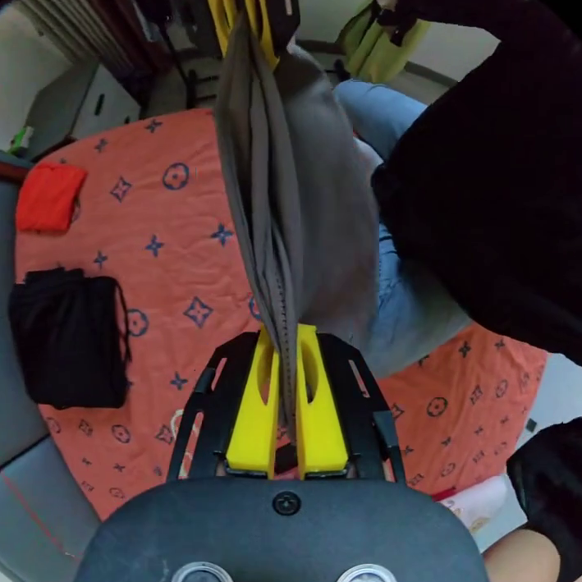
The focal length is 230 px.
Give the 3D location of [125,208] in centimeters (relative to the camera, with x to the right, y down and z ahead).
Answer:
(-42.7, -23.2, 49.9)

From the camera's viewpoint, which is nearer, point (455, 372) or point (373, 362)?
point (373, 362)

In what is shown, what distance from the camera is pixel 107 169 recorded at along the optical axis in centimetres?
48.4

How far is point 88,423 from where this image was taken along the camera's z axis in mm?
489

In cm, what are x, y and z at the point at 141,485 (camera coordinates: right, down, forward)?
(-53.4, 67.4, 51.6)

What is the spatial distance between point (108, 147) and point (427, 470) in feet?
4.890

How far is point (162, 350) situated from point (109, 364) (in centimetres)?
15.9

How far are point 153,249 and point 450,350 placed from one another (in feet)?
2.801

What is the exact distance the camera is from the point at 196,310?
0.526 m

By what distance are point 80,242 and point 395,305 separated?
0.814 metres

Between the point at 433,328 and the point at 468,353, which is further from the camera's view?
the point at 468,353

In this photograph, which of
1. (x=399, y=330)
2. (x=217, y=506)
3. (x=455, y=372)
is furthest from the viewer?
(x=455, y=372)

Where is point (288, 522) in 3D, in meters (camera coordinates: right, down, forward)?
(0.000, 0.051, 0.035)

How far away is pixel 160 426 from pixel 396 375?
0.683m

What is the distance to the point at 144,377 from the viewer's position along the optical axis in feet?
1.684

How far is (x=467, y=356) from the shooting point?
581mm

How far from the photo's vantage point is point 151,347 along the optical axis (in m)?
0.516

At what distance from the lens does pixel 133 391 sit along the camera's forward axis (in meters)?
0.509

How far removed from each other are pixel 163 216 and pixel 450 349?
85.5 cm

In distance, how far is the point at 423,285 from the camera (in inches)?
16.60

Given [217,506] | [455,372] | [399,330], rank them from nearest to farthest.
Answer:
1. [217,506]
2. [399,330]
3. [455,372]

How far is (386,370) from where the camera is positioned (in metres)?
0.441
